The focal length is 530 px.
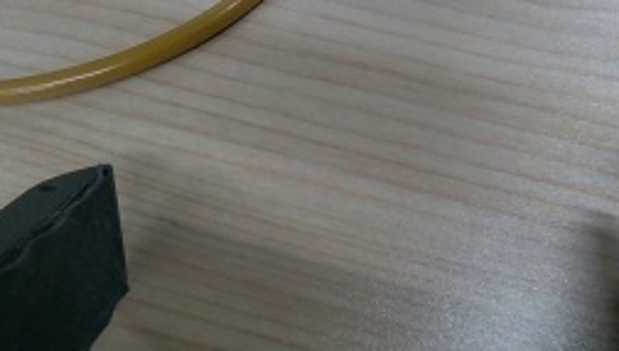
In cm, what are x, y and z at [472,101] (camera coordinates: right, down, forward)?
(4.2, -1.9, 13.4)

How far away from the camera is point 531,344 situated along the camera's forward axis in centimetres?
11.1

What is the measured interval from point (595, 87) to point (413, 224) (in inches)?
2.47

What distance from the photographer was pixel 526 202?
0.123 meters

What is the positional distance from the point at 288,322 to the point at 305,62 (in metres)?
0.066

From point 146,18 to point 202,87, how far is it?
0.094ft

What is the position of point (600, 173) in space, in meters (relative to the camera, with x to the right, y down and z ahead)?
(0.070, -0.001, 0.126)

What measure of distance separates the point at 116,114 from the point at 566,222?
0.112 metres

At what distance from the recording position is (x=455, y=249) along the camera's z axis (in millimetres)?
119

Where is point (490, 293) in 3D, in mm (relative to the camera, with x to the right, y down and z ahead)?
(39, 26, 115)

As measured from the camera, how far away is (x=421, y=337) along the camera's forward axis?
0.113 metres

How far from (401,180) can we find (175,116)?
0.058 meters

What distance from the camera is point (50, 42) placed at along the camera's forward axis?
144mm

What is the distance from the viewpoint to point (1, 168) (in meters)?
0.131

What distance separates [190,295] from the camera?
117 millimetres

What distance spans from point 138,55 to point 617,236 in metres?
0.124

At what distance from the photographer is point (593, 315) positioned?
0.371ft

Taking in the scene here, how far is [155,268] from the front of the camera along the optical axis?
4.72 inches
